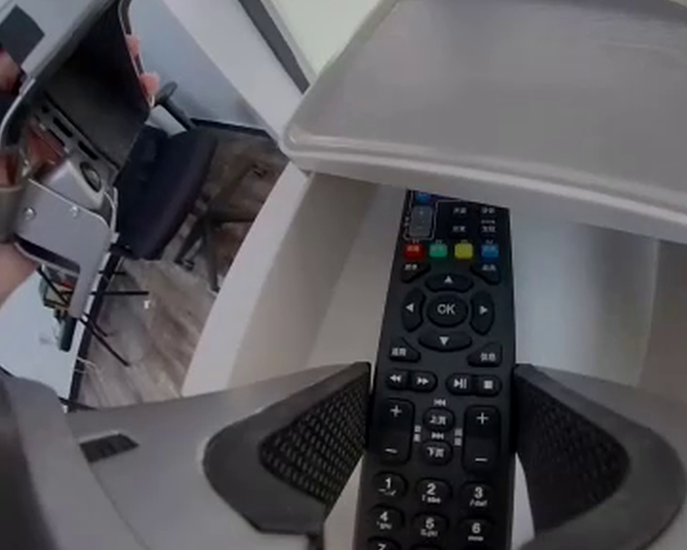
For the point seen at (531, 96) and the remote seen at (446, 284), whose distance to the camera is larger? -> remote
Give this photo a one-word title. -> Remote
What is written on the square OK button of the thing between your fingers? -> The OK button is round, not square
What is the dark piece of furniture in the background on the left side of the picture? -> An office chair
